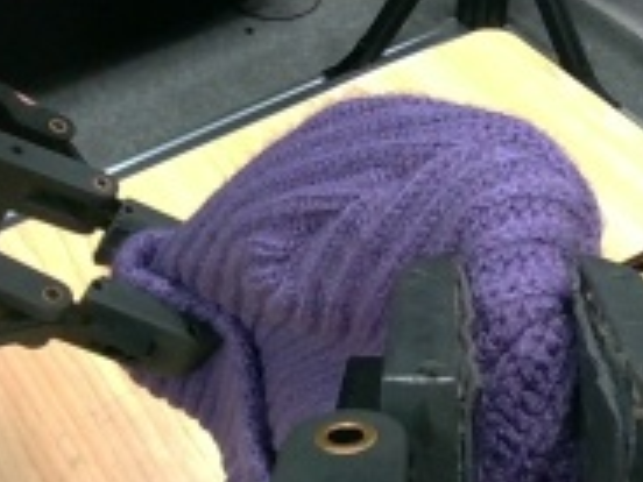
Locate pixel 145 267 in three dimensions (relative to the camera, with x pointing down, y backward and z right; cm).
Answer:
(0.8, -23.1, -4.9)

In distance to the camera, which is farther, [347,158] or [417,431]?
[347,158]

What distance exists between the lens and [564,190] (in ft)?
0.41

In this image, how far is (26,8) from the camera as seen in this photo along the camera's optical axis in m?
1.41

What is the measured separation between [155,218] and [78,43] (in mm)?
1376

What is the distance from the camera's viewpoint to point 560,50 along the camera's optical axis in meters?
1.42

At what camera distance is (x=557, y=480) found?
0.09 meters

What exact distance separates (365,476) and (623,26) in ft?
5.68

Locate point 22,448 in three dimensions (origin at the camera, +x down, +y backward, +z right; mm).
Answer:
(100, -387, -140)

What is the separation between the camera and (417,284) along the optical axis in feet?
0.32

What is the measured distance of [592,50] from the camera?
5.019 feet

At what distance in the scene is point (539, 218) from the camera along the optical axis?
0.385 feet

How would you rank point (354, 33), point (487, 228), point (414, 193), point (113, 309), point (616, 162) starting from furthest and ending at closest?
point (354, 33) → point (616, 162) → point (113, 309) → point (414, 193) → point (487, 228)

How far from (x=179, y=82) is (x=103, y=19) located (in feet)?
0.57

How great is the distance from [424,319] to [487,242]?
30 millimetres

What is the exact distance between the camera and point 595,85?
141.7 cm

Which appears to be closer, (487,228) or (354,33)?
(487,228)

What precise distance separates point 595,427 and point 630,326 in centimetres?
1.2

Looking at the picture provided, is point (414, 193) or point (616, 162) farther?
point (616, 162)

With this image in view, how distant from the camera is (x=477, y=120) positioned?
0.15 m

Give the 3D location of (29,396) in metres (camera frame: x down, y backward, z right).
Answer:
(0.078, -0.406, -0.143)

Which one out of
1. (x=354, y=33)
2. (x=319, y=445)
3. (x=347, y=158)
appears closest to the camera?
(x=319, y=445)

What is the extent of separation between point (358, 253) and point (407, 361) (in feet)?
0.23
